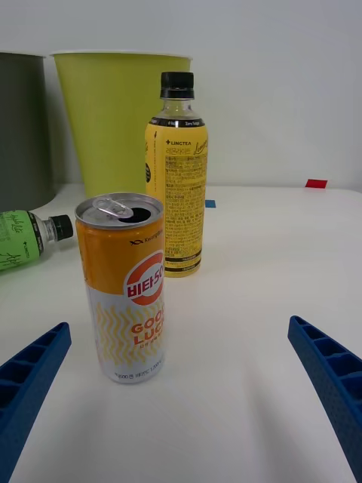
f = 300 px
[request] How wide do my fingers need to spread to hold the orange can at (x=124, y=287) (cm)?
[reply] Probably around 4.7 centimeters.
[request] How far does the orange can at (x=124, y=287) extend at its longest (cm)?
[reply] It measures roughly 14.0 centimeters.
